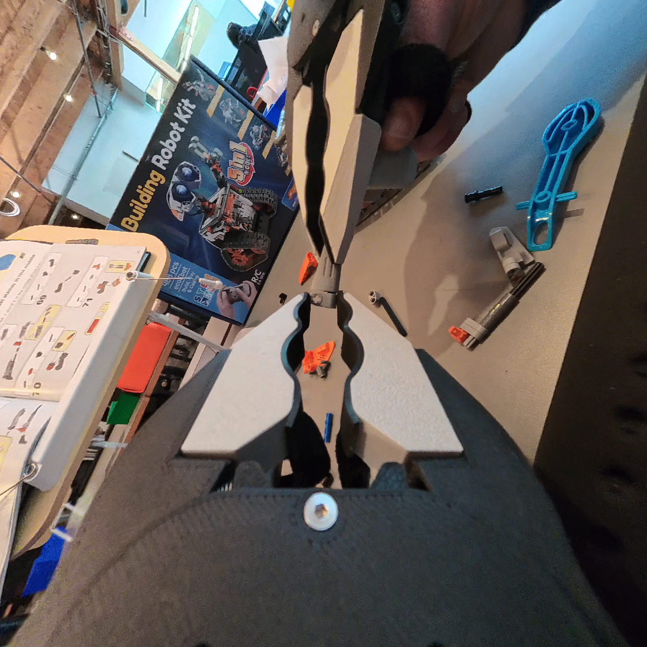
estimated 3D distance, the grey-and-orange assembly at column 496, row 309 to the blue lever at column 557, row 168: 4 inches.
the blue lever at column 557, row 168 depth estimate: 6 inches.
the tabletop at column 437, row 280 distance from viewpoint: 8 inches.
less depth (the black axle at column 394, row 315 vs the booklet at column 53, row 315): The black axle.
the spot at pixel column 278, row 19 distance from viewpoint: 132 inches.
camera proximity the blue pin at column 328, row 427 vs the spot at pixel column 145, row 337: The blue pin at column 328, row 427.
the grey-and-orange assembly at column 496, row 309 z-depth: 6 inches.
